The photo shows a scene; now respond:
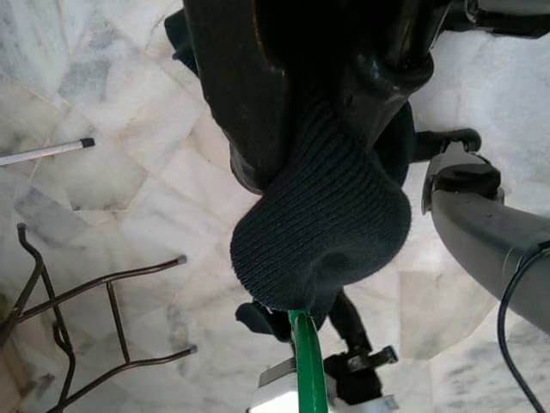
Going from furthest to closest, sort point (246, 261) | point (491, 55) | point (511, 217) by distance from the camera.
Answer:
point (491, 55)
point (511, 217)
point (246, 261)

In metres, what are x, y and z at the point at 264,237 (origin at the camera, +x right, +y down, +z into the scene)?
(-0.002, 0.005, 0.069)

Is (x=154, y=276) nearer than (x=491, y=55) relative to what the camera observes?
No

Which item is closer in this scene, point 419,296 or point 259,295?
point 259,295

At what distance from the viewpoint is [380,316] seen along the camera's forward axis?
40.44 inches

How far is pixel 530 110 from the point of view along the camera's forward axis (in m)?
0.712

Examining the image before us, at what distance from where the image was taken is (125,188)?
101.5 centimetres

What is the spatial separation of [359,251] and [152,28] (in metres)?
0.914

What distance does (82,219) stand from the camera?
43.41 inches

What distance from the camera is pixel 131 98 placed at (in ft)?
2.924

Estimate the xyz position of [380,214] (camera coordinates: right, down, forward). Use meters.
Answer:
(0.020, 0.000, 0.064)

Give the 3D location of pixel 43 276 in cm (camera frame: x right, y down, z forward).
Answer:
(-70.0, 19.1, 101.9)

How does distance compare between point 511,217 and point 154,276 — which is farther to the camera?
point 154,276

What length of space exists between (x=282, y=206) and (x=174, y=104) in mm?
896

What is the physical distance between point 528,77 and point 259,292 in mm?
855

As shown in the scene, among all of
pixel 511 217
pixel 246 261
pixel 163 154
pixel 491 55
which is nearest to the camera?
pixel 246 261

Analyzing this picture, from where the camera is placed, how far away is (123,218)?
1.067m

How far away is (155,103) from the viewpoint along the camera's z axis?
0.884 meters

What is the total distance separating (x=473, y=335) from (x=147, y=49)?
1.187 metres

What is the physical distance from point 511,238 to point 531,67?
1.945ft

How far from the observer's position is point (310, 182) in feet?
0.201

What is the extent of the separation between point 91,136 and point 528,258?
103.8cm

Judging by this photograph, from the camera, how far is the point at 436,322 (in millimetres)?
996
